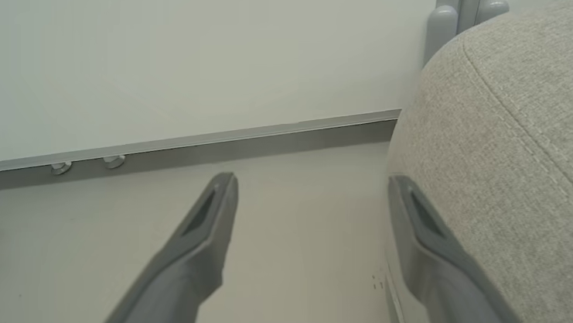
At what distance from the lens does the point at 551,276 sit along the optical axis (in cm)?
13.6

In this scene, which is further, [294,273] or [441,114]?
[294,273]

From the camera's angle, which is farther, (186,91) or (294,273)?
(186,91)

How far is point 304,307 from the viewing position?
1.468ft

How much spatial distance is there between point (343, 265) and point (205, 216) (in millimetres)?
407

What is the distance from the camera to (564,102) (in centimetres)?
16.3

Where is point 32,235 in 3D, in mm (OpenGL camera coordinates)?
(-395, -115, -599)

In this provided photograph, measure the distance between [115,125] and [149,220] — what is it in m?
0.153

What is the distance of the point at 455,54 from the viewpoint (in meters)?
0.238

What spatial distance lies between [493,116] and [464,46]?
7.3 centimetres

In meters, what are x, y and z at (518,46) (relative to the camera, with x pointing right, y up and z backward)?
(0.130, 0.064, -0.204)

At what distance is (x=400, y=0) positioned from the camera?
18.49 inches

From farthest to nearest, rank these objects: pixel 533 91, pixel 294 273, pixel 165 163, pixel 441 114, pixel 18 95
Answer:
pixel 165 163
pixel 18 95
pixel 294 273
pixel 441 114
pixel 533 91

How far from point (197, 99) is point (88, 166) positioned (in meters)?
0.289

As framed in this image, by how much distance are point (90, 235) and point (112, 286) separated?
10.9cm

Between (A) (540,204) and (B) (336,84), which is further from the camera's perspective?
(B) (336,84)

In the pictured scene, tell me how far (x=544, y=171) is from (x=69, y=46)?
0.542m

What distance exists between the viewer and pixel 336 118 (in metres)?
0.590

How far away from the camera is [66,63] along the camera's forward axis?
51.3 centimetres

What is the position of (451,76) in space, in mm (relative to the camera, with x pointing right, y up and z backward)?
(102, 52, -228)

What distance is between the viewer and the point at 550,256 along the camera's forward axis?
13.9 centimetres

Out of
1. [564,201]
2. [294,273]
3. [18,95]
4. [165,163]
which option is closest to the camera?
[564,201]

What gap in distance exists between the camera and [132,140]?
0.606 m
